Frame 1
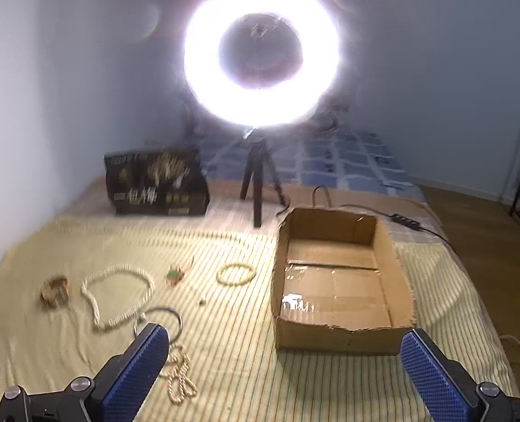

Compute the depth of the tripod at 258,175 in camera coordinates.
It's about 57.2 centimeters away.

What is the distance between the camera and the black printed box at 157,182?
That's 58.6 centimeters.

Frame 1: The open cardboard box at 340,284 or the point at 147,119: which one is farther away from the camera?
The point at 147,119 is farther.

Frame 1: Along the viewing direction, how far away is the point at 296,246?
Roughly 49.1 centimeters from the viewpoint.

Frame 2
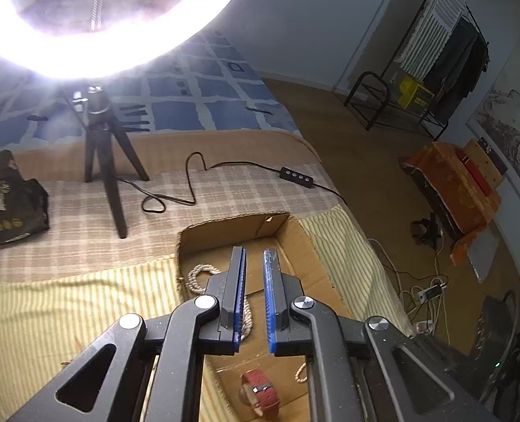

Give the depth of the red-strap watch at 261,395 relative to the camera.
Roughly 19.2 centimeters.

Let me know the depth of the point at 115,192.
Estimated at 27.4 centimeters.

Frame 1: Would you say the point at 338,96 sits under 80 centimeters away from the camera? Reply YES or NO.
NO.

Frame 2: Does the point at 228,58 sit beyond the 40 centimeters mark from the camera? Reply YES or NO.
YES.

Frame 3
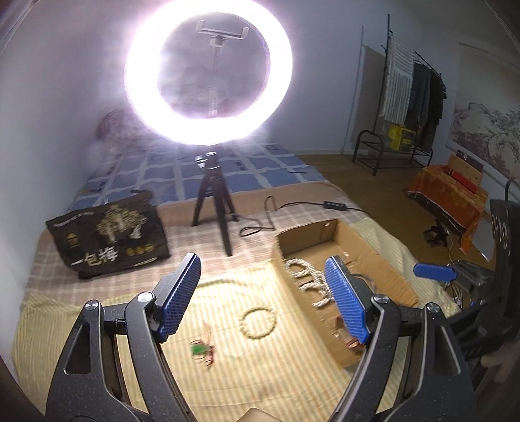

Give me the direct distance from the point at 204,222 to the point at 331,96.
Roughly 188.3 centimeters in a straight line.

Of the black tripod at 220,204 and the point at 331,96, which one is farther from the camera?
The point at 331,96 is further.

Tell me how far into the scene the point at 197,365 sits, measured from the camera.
21.4 centimeters, roughly.

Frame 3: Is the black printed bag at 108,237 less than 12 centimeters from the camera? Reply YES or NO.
NO.

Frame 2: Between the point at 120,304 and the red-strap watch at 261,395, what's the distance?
roughly 19.4 centimeters

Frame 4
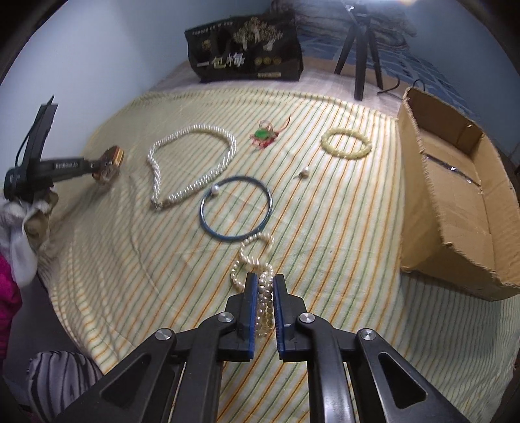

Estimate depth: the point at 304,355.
It's 6.1 centimeters away.

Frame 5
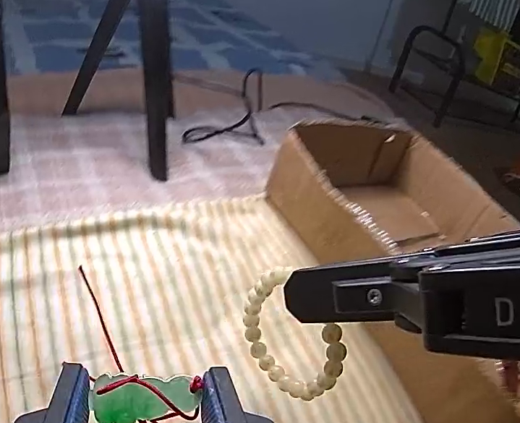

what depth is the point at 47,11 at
73.8 centimeters, roughly.

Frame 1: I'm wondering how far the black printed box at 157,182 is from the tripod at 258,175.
Around 21.9 centimeters.

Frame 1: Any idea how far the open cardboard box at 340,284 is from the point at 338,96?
I get 100.8 centimeters.

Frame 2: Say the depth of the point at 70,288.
Roughly 22.9 centimeters.

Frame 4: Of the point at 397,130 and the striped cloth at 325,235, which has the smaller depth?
Should be the striped cloth at 325,235.

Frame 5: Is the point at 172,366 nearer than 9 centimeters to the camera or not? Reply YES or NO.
NO.

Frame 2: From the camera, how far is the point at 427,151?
129.5 centimeters.

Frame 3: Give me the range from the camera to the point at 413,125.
Around 168.1 centimeters.

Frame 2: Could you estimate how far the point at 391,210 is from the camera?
Depth: 114.6 centimeters.

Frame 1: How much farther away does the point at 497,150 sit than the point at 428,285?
107.5 centimeters farther.

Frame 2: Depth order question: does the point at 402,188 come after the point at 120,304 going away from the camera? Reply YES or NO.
YES.

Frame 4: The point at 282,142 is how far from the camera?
The depth is 22.1 centimeters.

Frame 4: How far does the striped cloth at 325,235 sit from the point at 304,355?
My estimate is 11.7 centimeters.

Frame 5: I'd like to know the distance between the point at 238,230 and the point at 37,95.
It's about 26.6 centimeters.

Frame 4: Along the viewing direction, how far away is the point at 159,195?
Looks like 21.0 centimeters.

